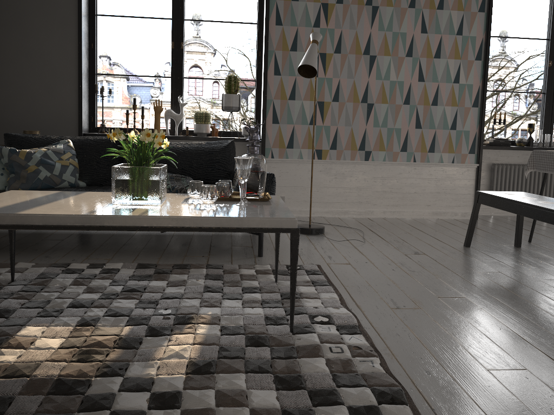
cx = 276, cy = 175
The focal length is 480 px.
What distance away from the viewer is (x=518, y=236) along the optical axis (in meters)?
3.81

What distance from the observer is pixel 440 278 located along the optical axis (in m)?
2.93

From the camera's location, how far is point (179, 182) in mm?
3399

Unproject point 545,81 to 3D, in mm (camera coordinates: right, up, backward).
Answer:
(2990, 1038, -5339)

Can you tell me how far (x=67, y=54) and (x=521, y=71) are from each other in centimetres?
3937

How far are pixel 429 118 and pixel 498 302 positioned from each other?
9.26ft

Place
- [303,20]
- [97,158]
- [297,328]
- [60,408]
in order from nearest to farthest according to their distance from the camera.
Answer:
1. [60,408]
2. [297,328]
3. [97,158]
4. [303,20]

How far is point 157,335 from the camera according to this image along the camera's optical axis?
76.6 inches

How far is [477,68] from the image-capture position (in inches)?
198

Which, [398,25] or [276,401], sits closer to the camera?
[276,401]

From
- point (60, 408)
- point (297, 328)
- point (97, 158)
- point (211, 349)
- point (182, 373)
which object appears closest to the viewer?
point (60, 408)

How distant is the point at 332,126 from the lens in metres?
4.93

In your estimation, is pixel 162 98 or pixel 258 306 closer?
pixel 258 306

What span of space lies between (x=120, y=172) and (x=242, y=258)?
1.32 m

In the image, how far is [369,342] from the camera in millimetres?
1947

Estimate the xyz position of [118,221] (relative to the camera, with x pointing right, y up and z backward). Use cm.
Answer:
(-63, -19, -190)

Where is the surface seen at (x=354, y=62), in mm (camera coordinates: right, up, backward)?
(793, 1150, -4890)

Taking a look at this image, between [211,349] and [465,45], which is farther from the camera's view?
[465,45]

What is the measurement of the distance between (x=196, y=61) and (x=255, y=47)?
439 cm

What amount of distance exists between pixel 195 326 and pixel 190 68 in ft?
113

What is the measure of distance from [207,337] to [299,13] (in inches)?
146

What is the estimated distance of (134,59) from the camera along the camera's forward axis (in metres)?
34.4

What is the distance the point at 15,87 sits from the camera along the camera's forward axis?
4.60m
